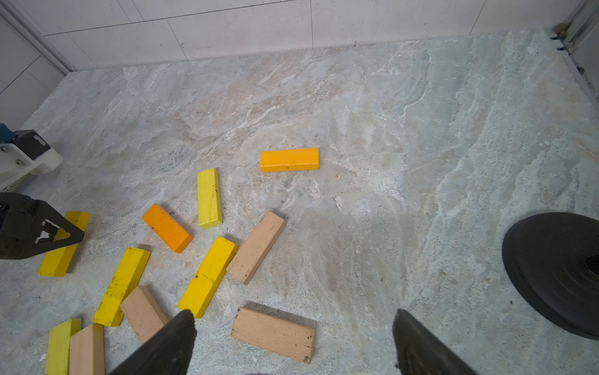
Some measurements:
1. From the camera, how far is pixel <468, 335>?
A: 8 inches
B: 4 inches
A: 8 inches
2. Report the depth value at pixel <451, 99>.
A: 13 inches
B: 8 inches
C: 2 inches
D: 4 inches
A: 13 inches
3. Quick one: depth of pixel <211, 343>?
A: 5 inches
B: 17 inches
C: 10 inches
C: 10 inches
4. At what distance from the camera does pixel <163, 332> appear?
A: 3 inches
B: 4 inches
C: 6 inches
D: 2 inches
A: 3 inches
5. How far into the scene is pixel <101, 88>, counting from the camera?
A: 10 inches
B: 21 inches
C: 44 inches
B: 21 inches
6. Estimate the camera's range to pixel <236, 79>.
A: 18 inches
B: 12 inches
A: 18 inches
